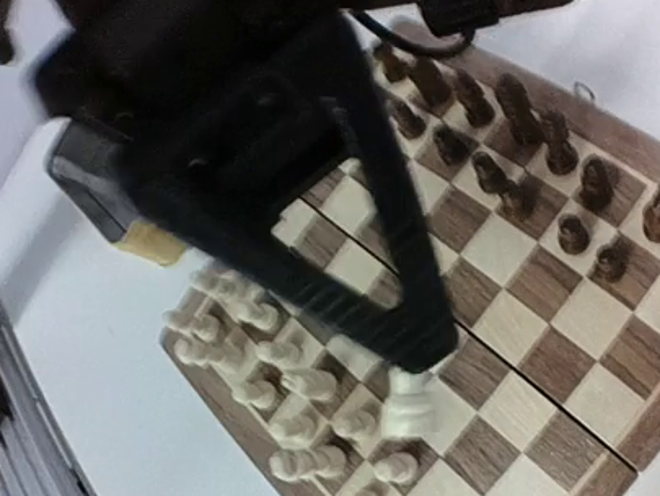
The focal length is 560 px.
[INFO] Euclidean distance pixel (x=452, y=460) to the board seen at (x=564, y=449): 0.058 m
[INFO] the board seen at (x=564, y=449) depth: 0.239 m
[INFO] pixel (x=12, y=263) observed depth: 0.581 m
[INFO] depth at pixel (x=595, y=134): 0.278 m
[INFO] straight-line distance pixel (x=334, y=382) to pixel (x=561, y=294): 0.134 m
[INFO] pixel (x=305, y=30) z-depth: 0.115 m
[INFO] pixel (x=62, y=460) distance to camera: 0.443 m
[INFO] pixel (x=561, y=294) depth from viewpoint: 0.263 m
